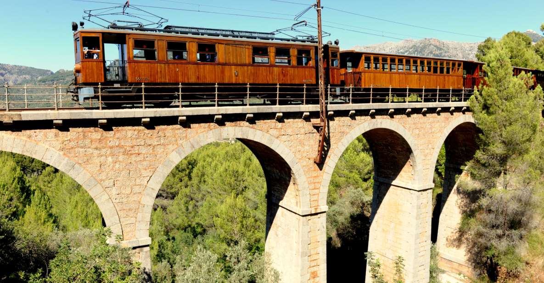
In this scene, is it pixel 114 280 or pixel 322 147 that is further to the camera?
pixel 322 147

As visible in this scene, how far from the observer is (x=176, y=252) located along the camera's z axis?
3216 centimetres

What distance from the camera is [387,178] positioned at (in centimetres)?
2106

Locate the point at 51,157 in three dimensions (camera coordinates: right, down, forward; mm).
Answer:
(-6416, 460, 10266)

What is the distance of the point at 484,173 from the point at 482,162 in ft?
2.29

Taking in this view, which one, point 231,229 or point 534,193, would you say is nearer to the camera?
point 534,193

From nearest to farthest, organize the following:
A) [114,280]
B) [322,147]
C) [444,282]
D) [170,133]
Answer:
1. [114,280]
2. [170,133]
3. [322,147]
4. [444,282]

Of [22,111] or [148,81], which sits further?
[148,81]

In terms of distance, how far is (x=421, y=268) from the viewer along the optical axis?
19.7m

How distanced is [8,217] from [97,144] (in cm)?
1995

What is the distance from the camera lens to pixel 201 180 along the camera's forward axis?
4178 centimetres

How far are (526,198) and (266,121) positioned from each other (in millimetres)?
17325

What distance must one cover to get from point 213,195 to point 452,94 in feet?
82.0

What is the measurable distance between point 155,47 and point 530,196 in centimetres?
2222

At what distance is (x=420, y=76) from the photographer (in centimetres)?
2200

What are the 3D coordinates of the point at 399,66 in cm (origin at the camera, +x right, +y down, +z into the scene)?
(761, -449, 2116)

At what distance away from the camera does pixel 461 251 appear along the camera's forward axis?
25.6m

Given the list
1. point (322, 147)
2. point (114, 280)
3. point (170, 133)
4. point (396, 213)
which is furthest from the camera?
point (396, 213)

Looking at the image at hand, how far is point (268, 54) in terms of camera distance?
15742 mm

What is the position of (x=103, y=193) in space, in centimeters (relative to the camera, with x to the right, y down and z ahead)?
(-523, 161, 1094)

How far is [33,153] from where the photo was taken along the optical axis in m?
10.1

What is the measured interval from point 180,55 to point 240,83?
2.74 meters

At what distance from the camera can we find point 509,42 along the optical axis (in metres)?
41.6
